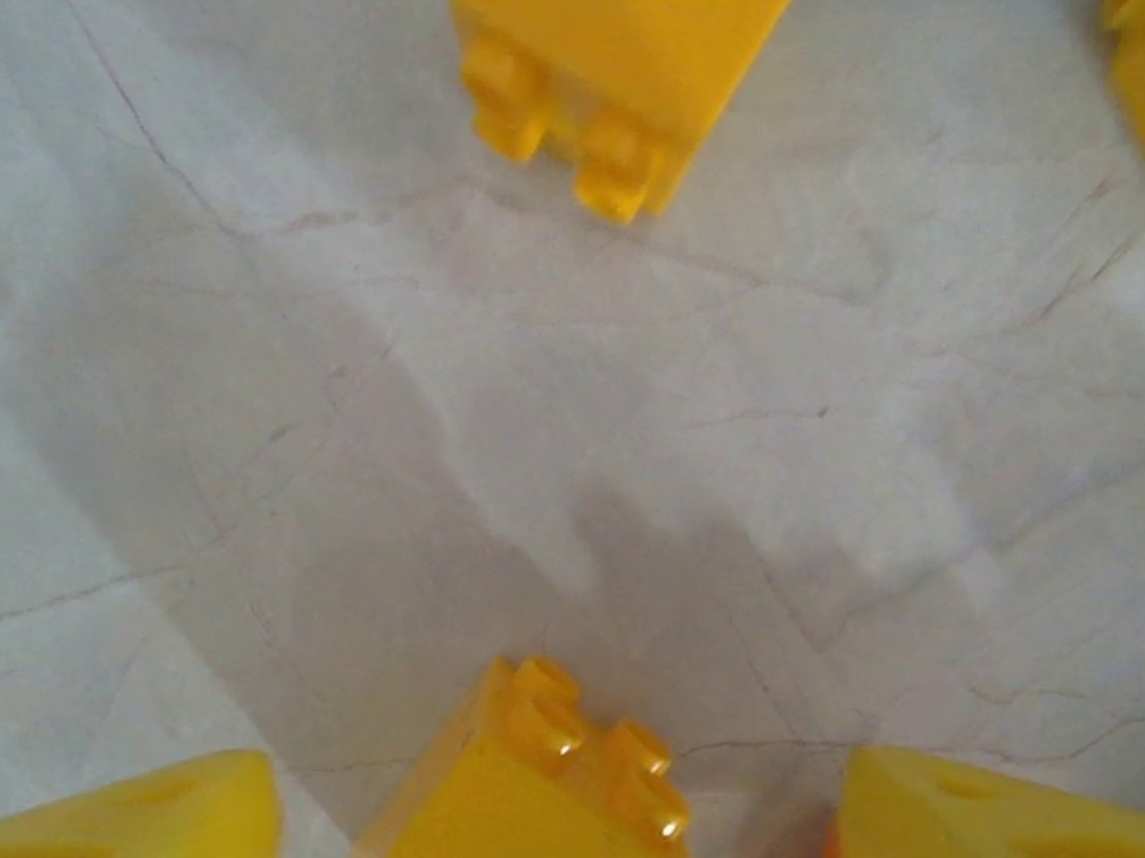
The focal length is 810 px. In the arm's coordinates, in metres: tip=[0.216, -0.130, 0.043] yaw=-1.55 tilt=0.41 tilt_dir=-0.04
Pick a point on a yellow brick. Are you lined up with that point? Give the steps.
Yellow brick: pixel (528, 852)
Where the gripper would land: (557, 791)
Gap right in the picture ~ -0.003 m
Gap up in the picture ~ -0.005 m
Picture right, in the arm's axes = (cos(yaw), sin(yaw)) = (cos(-1.55), sin(-1.55)) = (0.021, -1.000)
Picture up, in the arm's axes = (-sin(yaw), cos(yaw)) = (1.000, 0.021)
Move = gap right * picture right + gap up * picture up = -0.003 * (0.021, -1.000) + (-0.005) * (1.000, 0.021) = (-0.005, 0.003) m
Target = tip + move = (0.216, -0.130) + (-0.005, 0.003) = (0.211, -0.127) m
Distance to move = sqrt((-0.005)**2 + 0.003**2) = 0.006 m
Lined up (within 0.02 m)? 0.006 < 0.02, so yes
